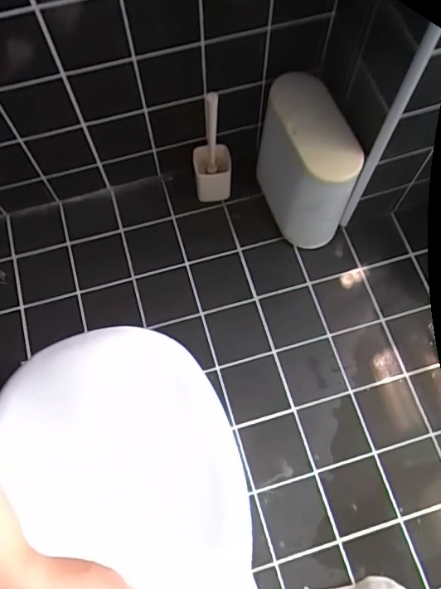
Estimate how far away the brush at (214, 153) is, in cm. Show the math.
Opposite edges: (205, 94), (221, 202)
Physical size parallel to the image plane: about 28.1 cm
Size in pixels = sqrt((221 - 205)^2 + (202 - 94)^2) = 109 px
Focal length: about 470 px
Distance = focal length * physical size / size in pixels = 470 * 28.1 / 109 = 121.2 cm
